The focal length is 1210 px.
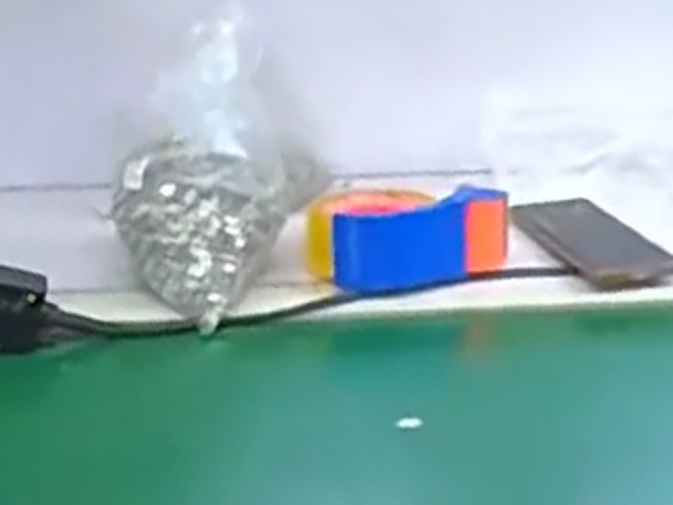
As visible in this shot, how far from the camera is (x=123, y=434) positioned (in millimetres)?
857

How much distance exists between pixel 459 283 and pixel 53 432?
329 millimetres

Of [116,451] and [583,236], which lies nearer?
[116,451]

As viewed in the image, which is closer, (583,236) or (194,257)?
(194,257)

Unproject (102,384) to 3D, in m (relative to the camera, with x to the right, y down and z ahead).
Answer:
(-0.166, 0.093, 0.851)

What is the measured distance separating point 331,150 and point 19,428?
1.414 feet

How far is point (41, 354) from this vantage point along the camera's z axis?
0.848 meters

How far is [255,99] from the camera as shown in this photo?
2.984ft

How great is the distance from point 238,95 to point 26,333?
22.9 cm

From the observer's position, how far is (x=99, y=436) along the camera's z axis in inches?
33.58

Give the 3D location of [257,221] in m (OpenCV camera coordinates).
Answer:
(-0.060, -0.023, 0.920)

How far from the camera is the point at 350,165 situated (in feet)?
3.815

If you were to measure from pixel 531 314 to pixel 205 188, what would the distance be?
0.268 metres

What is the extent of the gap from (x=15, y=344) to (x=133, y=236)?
0.117 meters

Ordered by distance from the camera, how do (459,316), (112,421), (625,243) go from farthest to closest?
(625,243)
(459,316)
(112,421)

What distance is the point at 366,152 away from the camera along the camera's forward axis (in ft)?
3.821

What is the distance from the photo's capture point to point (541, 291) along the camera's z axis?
0.948 metres

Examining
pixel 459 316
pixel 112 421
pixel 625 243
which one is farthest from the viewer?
pixel 625 243

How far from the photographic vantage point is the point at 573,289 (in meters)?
0.948

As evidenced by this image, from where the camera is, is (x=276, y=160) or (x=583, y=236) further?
(x=583, y=236)

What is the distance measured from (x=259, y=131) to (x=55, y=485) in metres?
0.299

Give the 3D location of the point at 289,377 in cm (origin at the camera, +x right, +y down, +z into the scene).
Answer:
(-3.6, 9.4, 90.3)

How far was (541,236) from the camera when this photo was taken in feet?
3.445
